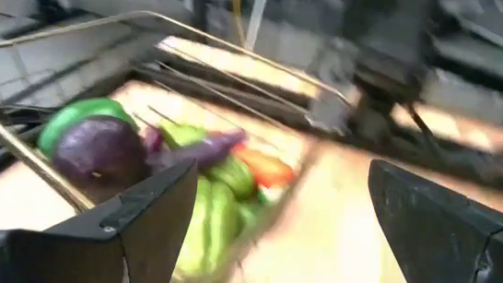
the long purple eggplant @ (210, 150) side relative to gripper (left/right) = left
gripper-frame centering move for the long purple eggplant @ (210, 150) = left: 5.5 cm, down: 6.6 cm
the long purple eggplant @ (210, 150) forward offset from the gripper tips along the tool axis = 15.3 cm
